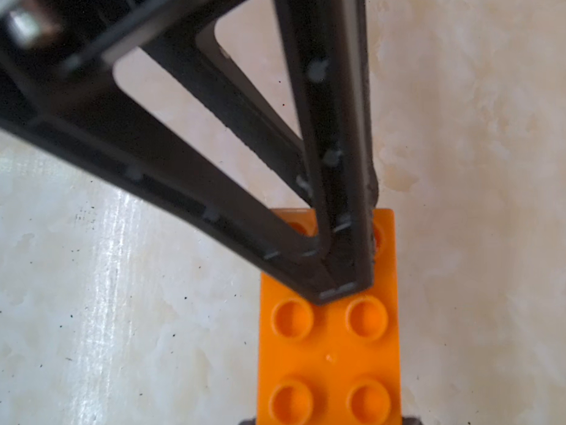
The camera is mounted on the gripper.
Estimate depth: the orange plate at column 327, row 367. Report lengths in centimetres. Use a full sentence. The camera is separated from the orange plate at column 327, row 367 by 8.8 cm.
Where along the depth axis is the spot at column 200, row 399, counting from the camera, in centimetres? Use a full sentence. From where the picture was taken, the spot at column 200, row 399 is about 22.1 cm away.
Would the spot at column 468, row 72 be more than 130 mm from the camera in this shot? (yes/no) Yes
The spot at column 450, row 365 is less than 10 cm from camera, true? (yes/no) No
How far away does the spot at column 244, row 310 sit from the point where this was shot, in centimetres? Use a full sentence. The estimated depth of the spot at column 244, row 310 from the camera is 22.8 cm.
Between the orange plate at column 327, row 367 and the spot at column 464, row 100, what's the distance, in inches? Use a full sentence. The segment joining the orange plate at column 327, row 367 and the spot at column 464, row 100 has a length of 8.3 in.
